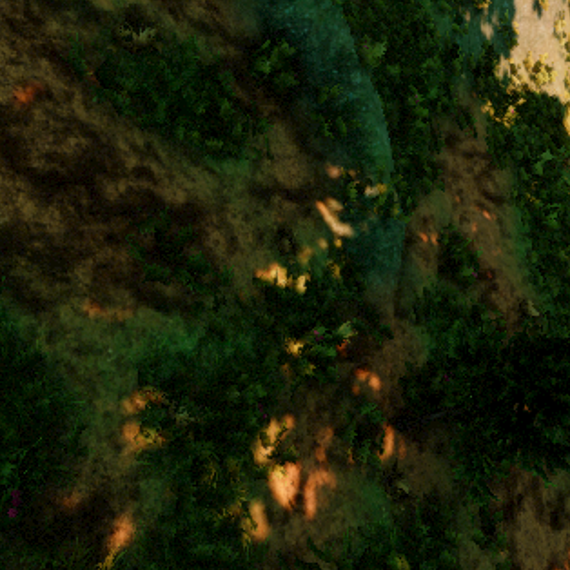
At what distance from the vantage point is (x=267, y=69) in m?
7.34

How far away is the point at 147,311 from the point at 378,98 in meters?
5.15

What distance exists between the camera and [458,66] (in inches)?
469

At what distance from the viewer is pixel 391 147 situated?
925cm

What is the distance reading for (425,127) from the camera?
10.5 meters

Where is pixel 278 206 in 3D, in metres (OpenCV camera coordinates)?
(-0.11, -0.99, 7.20)

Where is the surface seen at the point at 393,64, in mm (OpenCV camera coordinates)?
(1792, -3756, 9979)

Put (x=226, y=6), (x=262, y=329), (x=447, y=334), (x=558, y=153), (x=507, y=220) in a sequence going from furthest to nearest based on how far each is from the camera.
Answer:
(x=558, y=153), (x=507, y=220), (x=447, y=334), (x=226, y=6), (x=262, y=329)

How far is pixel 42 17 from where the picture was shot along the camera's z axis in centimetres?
521

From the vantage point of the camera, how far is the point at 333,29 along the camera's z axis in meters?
8.08

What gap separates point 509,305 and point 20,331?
8.90m

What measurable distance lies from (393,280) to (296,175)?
2094mm

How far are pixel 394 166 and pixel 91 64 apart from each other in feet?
17.3

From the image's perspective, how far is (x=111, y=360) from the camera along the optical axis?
15.6 ft

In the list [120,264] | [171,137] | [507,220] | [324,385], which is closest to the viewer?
[120,264]

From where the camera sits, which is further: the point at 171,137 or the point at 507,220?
the point at 507,220

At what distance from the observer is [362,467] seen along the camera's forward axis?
7.01 metres

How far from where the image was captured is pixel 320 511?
6.30 m

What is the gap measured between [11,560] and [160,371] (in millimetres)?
1867

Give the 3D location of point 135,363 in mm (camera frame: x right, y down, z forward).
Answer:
(-1310, 678, 4940)

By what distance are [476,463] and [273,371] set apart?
2513 millimetres

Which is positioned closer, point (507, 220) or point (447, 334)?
point (447, 334)
